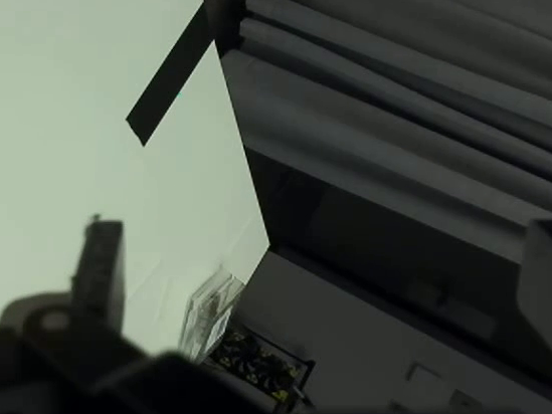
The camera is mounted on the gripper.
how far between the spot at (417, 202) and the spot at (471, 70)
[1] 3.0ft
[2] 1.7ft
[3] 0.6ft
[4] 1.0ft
2
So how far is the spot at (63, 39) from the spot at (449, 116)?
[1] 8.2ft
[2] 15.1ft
1
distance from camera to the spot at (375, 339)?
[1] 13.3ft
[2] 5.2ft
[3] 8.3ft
1
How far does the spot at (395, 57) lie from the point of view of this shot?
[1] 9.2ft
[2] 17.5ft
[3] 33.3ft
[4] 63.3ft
1
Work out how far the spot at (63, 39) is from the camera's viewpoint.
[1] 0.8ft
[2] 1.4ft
2
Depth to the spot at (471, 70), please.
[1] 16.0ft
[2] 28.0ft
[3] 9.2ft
3
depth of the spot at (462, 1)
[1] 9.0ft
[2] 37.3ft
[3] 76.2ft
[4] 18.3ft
1
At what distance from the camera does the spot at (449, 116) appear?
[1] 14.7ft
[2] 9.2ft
2
